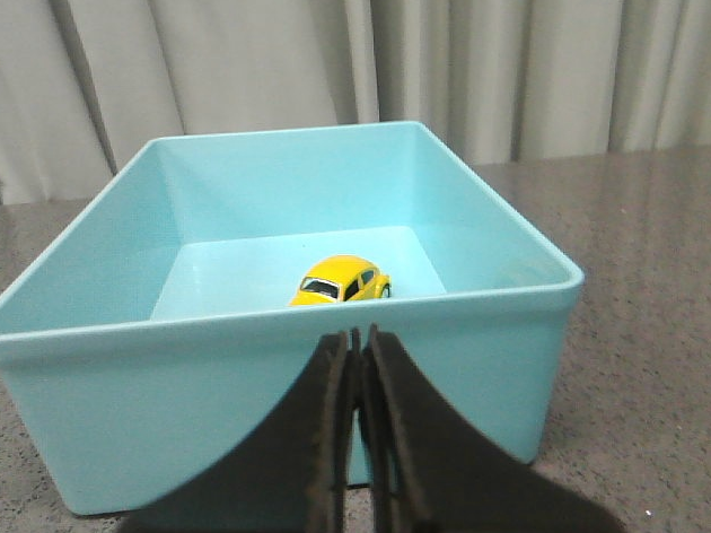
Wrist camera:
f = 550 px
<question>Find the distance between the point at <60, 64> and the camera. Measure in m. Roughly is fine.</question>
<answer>I'd say 0.59 m.</answer>
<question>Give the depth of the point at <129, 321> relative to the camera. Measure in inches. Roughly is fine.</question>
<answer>The depth is 14 in.</answer>
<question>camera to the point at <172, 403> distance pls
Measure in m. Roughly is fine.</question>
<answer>0.22 m or so.</answer>
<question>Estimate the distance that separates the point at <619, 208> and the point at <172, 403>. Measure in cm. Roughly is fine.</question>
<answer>Straight line: 49 cm.</answer>
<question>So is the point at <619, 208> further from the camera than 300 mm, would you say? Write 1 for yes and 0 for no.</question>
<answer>1</answer>
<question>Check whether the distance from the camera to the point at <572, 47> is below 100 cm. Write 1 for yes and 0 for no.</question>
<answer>1</answer>
